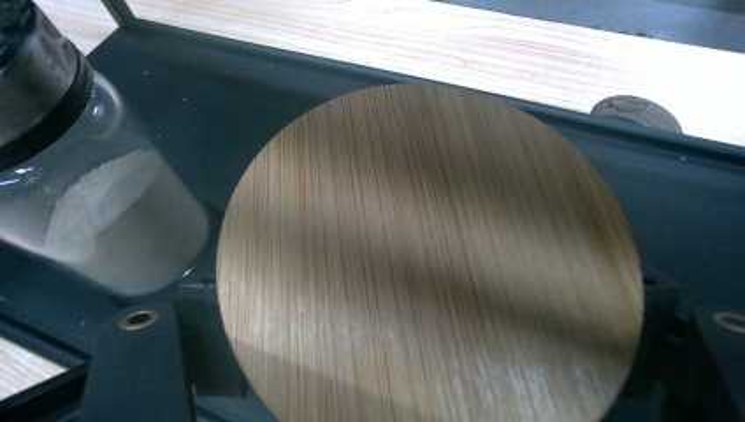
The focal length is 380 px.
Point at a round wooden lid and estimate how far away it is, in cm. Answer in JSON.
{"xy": [431, 275], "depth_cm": 6.7}
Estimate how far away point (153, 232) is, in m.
0.141
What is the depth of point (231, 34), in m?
0.259
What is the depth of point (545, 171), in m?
0.074
